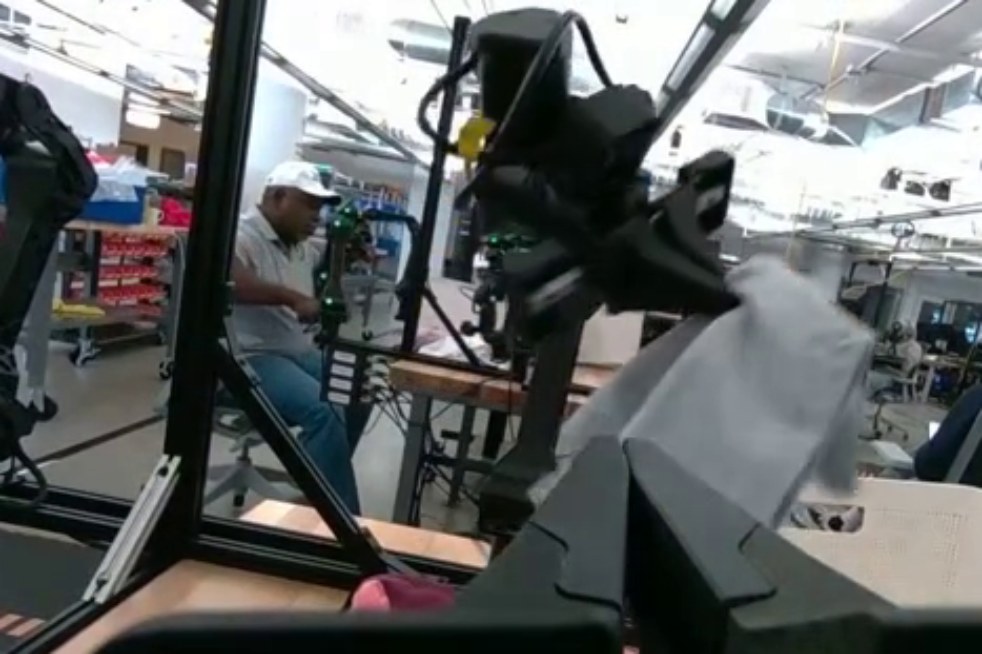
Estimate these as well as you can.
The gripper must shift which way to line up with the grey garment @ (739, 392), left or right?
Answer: right
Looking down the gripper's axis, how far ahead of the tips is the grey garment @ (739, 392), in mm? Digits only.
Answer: 218
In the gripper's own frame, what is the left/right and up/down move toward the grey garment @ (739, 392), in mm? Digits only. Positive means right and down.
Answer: 83, 79
